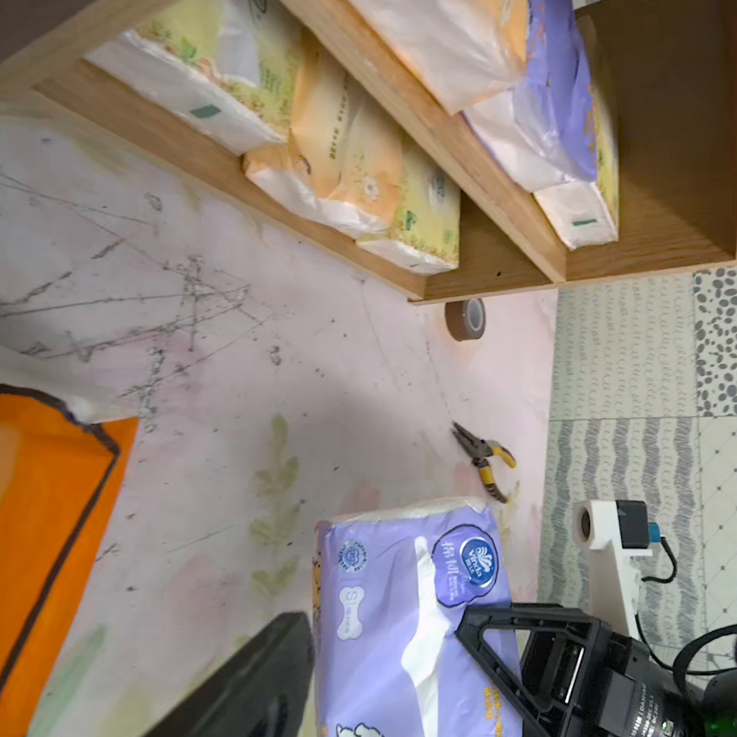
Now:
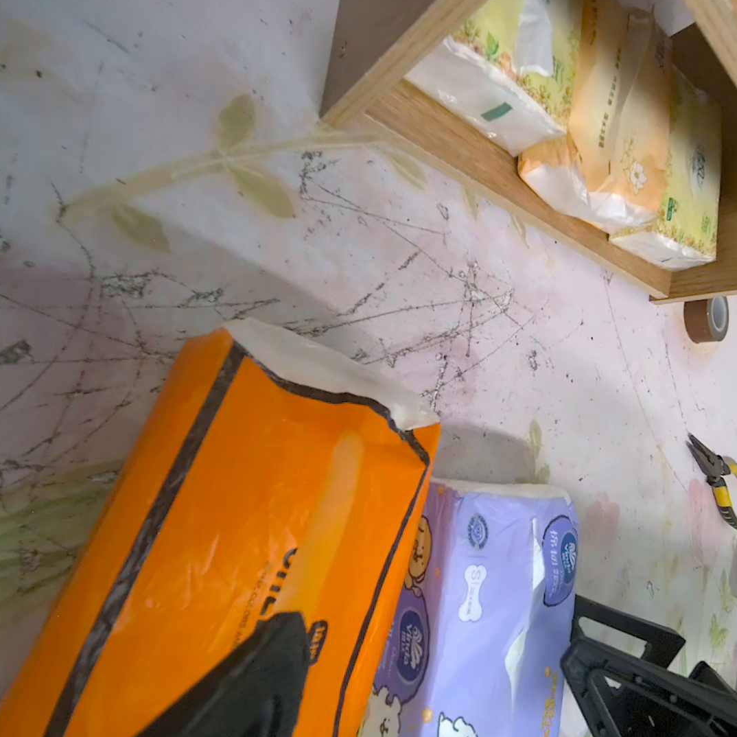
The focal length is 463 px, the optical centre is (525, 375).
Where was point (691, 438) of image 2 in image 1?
[455, 426]
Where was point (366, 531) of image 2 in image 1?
[24, 518]
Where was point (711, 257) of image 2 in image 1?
[454, 265]
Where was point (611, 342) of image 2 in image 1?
[367, 339]
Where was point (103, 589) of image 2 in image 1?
out of view
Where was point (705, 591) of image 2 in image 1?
hidden
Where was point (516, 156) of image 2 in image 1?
[240, 156]
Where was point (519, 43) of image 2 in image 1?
[220, 52]
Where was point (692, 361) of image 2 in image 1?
[454, 357]
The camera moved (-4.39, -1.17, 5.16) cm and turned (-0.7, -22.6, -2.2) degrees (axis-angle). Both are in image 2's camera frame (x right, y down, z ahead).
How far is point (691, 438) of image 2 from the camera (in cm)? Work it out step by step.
In image 1: (455, 426)
Lens distortion: small
Corrected for the turn = (455, 426) rotated by (0.7, 22.6, 2.2) degrees = (639, 422)
Disparity in x = 639 - 691 = -52 px
Pixels from centre = 639 - 525 = 114 px
Depth = (focal length × move right - pixels from centre × move ahead) / disparity = (463 × (-4.39) - 114 × 5.16) / (-52) = (-2032.57 - 588.24) / (-52) = -2620.81 / (-52) = 50.4 cm
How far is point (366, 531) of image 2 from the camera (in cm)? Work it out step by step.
In image 1: (24, 518)
Lens distortion: small, but non-square pixels can throw off triangulation
Depth by eye ≈ 15.9 cm
